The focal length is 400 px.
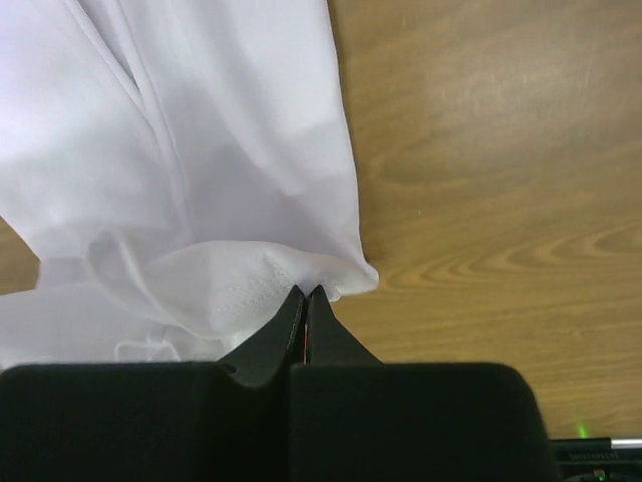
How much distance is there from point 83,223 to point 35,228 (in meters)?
0.035

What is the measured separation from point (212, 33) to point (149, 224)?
0.350ft

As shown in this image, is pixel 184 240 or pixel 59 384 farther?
pixel 184 240

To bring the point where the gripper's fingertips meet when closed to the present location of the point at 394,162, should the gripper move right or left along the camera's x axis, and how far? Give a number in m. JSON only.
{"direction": "right", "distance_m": 0.040}

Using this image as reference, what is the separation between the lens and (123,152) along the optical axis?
0.194 meters

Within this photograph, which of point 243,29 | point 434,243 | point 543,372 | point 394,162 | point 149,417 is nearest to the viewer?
point 149,417

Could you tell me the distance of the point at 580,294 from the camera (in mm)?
218

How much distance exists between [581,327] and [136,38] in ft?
0.911

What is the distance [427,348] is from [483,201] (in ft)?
0.371

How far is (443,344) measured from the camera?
0.256 meters

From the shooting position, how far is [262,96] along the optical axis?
0.168 m

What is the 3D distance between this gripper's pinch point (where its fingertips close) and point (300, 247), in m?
0.056

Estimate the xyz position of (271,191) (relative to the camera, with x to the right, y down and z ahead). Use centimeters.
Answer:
(-2.5, -2.5, 19.0)

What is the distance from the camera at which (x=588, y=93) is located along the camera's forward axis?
6.23 inches

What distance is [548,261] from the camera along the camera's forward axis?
20.8 centimetres

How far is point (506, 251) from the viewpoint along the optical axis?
0.208 metres

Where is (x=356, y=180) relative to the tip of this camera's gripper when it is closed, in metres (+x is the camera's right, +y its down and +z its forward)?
(0.022, -0.050, 0.040)

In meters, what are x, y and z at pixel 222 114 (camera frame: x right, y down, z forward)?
(-0.045, -0.057, 0.175)

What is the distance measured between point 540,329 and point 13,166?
312mm

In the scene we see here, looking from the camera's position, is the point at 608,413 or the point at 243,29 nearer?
the point at 243,29

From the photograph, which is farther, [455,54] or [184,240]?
[184,240]

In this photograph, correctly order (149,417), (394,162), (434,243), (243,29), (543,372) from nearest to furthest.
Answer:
(149,417) < (243,29) < (394,162) < (434,243) < (543,372)

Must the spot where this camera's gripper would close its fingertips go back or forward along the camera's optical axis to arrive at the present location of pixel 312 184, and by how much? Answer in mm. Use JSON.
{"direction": "forward", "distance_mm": 36}

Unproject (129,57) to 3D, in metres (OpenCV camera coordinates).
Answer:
(-0.082, -0.078, 0.165)

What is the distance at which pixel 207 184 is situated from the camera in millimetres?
197

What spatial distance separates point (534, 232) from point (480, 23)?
10.4 centimetres

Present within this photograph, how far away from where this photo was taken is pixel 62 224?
0.739 ft
